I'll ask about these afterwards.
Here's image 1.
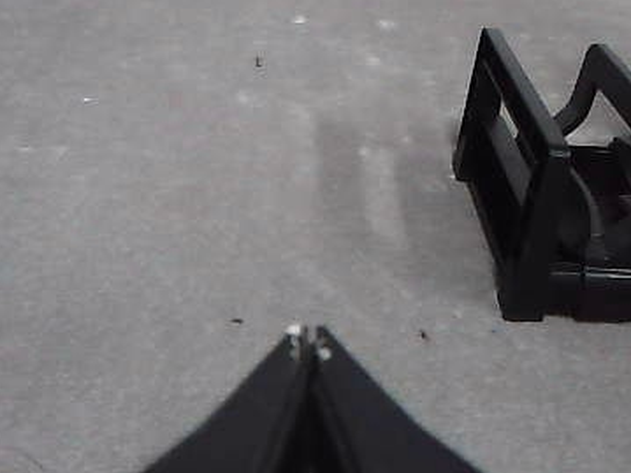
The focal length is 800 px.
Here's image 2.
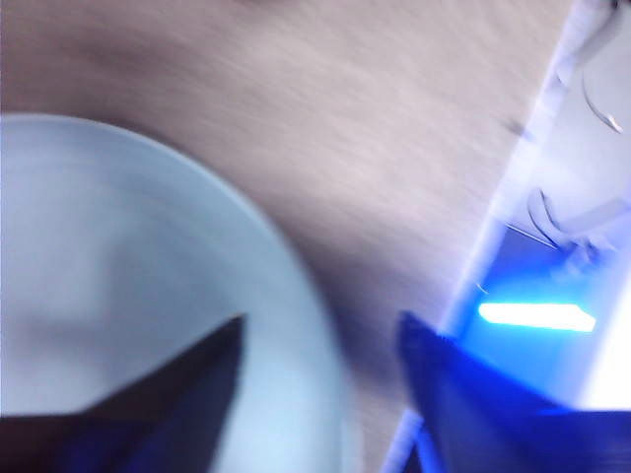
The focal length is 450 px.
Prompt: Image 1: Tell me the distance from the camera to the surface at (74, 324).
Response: It's roughly 0.302 m from the lens.

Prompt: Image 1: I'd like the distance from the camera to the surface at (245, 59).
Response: The depth is 0.511 m.

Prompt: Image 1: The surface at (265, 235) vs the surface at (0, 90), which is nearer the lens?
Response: The surface at (265, 235) sits closer.

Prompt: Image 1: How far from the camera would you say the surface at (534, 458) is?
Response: Approximately 0.271 m.

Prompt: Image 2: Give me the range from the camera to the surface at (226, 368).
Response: 0.125 m, roughly.

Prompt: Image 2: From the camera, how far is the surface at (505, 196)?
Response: The camera is 0.163 m from the surface at (505, 196).

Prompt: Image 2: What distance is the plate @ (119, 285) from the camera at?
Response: Its depth is about 0.166 m.

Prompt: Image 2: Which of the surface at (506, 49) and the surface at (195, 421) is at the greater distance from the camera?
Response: I'd go with the surface at (506, 49).

